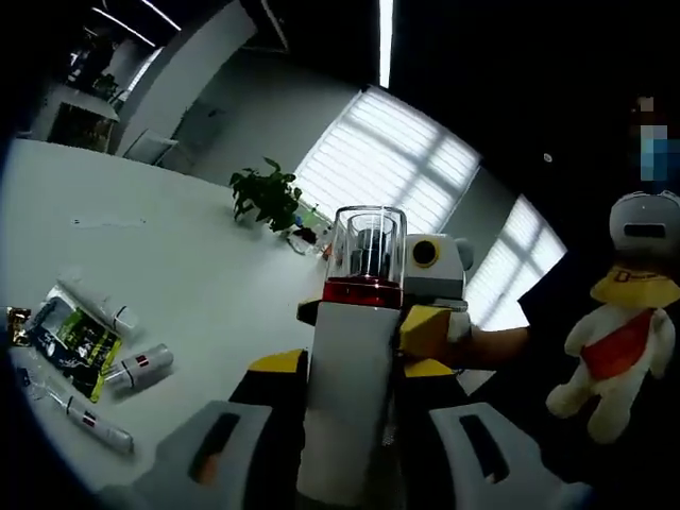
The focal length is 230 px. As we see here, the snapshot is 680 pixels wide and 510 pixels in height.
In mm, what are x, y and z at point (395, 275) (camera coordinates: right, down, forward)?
(24, 10, 104)

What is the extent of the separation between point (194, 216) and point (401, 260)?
2.822ft

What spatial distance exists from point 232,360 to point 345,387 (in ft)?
1.10

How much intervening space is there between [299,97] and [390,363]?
10.537 feet

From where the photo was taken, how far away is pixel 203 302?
1.313 feet

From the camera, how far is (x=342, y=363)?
3.51 inches

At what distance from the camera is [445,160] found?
2.38 meters

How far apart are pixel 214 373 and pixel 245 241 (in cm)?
66.6

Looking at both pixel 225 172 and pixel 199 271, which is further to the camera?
pixel 225 172

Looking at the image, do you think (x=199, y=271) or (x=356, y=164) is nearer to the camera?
(x=199, y=271)

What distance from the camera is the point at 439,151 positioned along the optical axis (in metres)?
2.38

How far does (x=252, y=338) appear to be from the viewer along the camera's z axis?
41.4cm

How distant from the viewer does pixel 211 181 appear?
8.422ft

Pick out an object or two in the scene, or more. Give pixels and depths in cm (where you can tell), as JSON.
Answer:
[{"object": "long tube", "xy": [87, 421]}, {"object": "small tube", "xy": [139, 366]}, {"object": "green sachet", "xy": [70, 340]}, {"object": "potted plant", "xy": [270, 197], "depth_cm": 94.3}, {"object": "white table", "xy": [202, 287], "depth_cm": 43.7}, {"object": "white bottle", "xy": [349, 409], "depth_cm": 8.3}]

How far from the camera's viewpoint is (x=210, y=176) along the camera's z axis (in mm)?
2562

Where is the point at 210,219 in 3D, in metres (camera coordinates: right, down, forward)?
(-0.552, -0.143, 0.798)

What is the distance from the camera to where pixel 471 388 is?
2382 millimetres

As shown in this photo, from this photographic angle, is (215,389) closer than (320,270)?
Yes
